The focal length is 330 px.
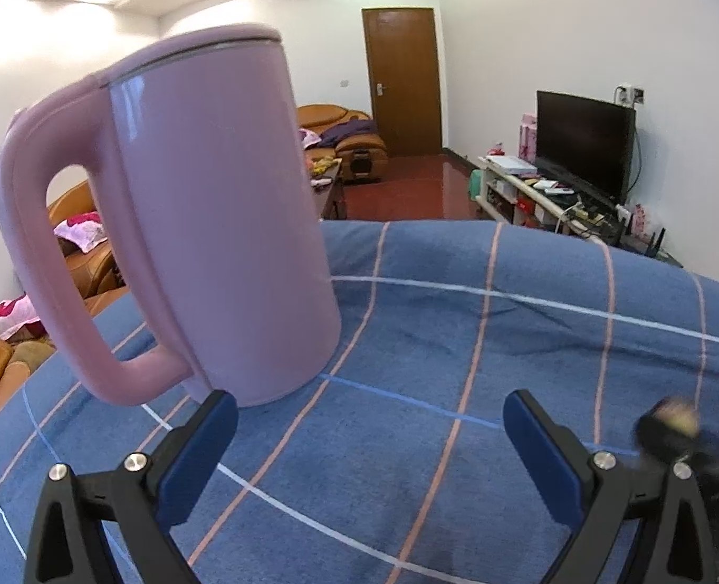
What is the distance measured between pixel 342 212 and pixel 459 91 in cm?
233.8

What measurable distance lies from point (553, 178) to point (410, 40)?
9.796ft

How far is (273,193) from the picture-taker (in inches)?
6.05

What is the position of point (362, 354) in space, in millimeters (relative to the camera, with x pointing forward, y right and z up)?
(224, 2, -44)

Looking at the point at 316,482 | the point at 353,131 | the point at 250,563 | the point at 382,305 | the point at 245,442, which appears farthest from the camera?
the point at 353,131

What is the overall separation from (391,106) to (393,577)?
13.993ft

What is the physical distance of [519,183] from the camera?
1545 millimetres

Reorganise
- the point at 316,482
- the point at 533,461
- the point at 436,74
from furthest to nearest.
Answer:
the point at 436,74 > the point at 316,482 > the point at 533,461

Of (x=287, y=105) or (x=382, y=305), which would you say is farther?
(x=382, y=305)

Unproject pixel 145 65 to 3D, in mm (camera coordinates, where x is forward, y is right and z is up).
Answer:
(85, -88, 93)

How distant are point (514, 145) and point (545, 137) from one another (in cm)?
74.0

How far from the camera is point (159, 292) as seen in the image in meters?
0.139

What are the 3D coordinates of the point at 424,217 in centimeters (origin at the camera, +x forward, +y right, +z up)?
(234.1, 48.3, 55.8)

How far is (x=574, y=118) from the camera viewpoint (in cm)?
118.2

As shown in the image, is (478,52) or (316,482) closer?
(316,482)

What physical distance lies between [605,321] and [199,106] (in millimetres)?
256

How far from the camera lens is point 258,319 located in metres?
0.171

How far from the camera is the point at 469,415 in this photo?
0.560 feet

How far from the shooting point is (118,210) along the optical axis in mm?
111

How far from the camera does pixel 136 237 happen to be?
0.396 feet

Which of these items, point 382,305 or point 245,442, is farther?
point 382,305

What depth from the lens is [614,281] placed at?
0.564ft

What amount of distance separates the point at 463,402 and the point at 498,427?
0.089 feet
